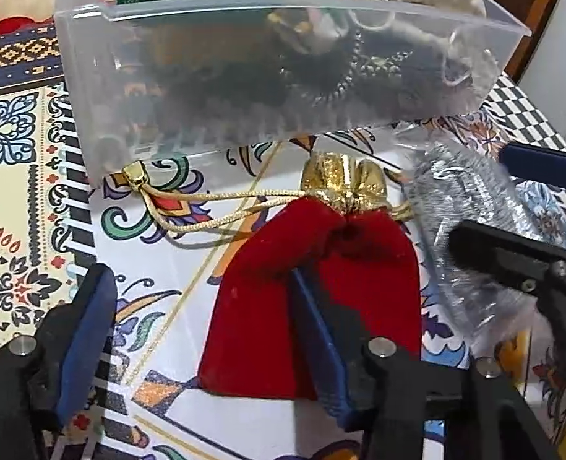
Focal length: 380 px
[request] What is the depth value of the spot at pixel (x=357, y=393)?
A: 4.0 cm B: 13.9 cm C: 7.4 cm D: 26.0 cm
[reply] C
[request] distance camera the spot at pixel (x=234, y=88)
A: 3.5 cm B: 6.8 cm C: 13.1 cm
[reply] C
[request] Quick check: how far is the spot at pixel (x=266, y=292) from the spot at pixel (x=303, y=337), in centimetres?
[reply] 2.1 cm
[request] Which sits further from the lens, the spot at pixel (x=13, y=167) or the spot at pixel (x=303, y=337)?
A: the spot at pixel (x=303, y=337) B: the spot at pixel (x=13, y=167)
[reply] B
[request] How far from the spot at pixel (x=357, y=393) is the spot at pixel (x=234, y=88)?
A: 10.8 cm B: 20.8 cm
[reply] A
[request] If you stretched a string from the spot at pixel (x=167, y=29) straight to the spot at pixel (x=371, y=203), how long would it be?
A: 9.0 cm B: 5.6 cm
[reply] A
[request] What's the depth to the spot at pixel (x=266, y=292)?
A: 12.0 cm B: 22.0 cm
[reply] A
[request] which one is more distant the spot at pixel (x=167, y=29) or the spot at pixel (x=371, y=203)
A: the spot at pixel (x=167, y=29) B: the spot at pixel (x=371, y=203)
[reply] B
